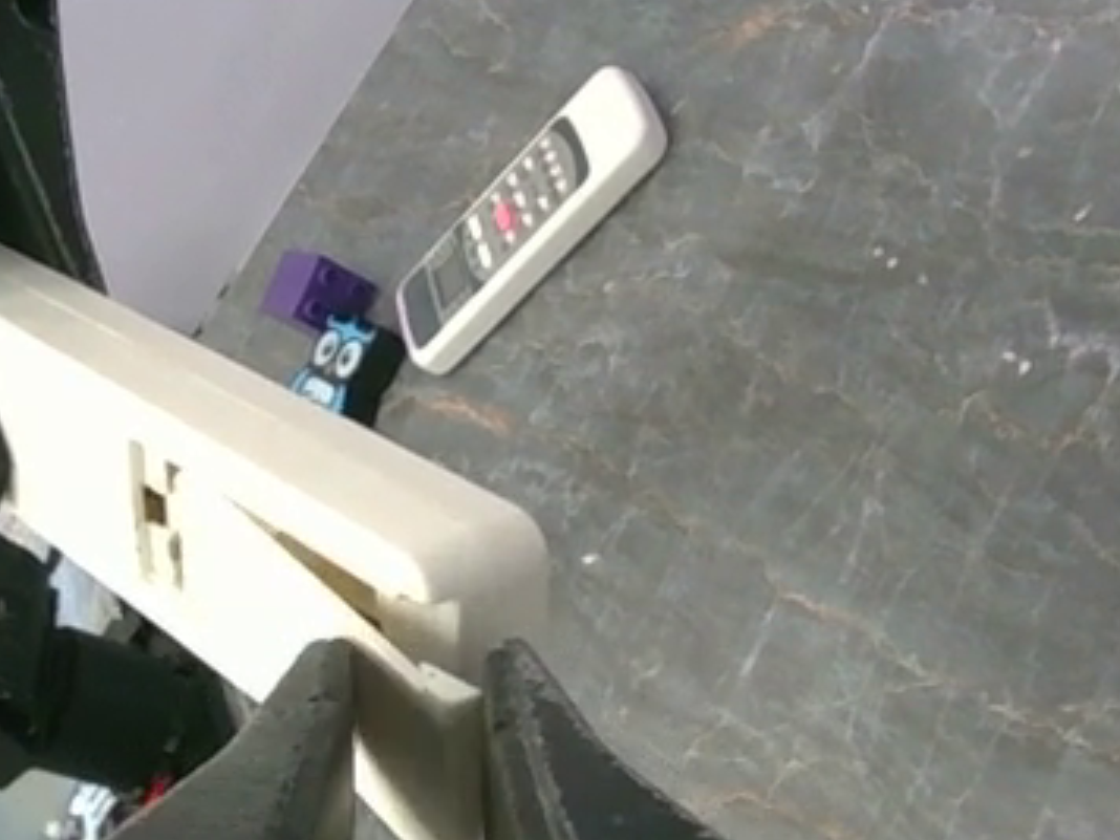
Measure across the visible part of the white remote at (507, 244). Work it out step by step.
True size ≈ 13.4 cm
Edges: (409, 348), (647, 96)
Apparent size = sqrt((647 - 409)^2 + (348 - 96)^2) = 347 px
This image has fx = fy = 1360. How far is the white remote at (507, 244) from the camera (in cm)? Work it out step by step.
Distance = focal length * true size / apparent size = 1360 * 13.4 / 347 = 52.5 cm
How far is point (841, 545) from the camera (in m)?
0.372
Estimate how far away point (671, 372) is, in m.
0.449
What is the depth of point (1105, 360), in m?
0.330
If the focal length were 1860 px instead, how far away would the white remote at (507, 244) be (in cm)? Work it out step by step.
Distance = focal length * true size / apparent size = 1860 * 13.4 / 347 = 71.8 cm
